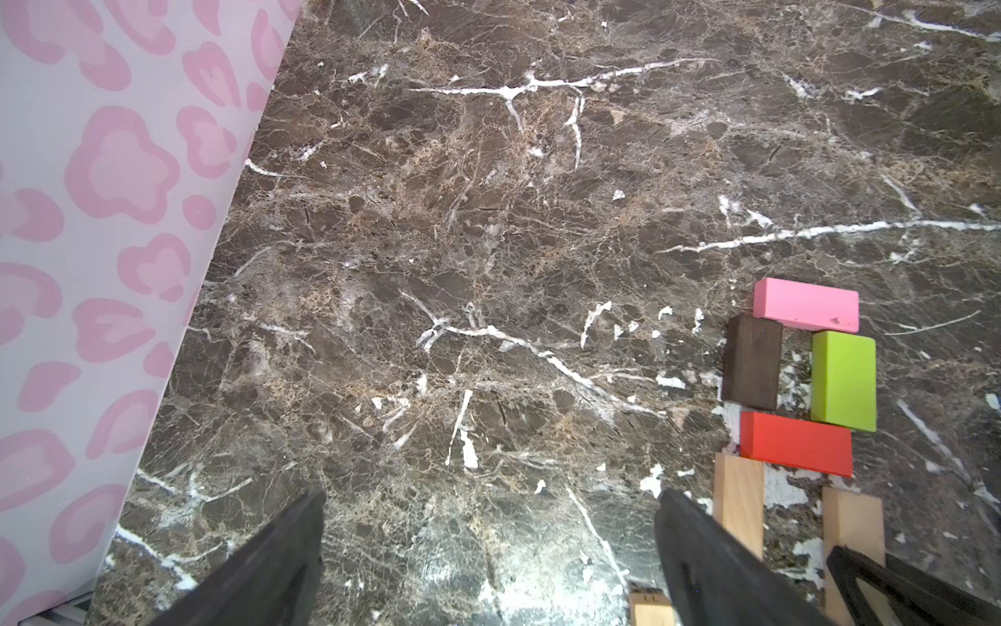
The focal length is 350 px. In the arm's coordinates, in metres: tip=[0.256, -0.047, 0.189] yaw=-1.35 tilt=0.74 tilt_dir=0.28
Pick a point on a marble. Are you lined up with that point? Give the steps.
Marble: at (529, 188)
Where the gripper would land if it went straight down: (502, 449)
Gap right in the picture ≈ 0.027 m
Gap up in the picture ≈ 0.208 m
Picture right, in the arm's axes = (cos(yaw), sin(yaw)) = (cos(-1.35), sin(-1.35)) = (0.219, -0.976)
Picture up, in the arm's axes = (-sin(yaw), cos(yaw)) = (0.976, 0.219)
Move = gap right × picture right + gap up × picture up = 0.027 × (0.219, -0.976) + 0.208 × (0.976, 0.219) = (0.209, 0.019) m
New position = tip + move = (0.256, -0.047) + (0.209, 0.019) = (0.465, -0.028) m
Distance to move = √(0.209² + 0.019²) = 0.210 m
Lined up (within 0.02 m)? 0.210 ≥ 0.02, so no
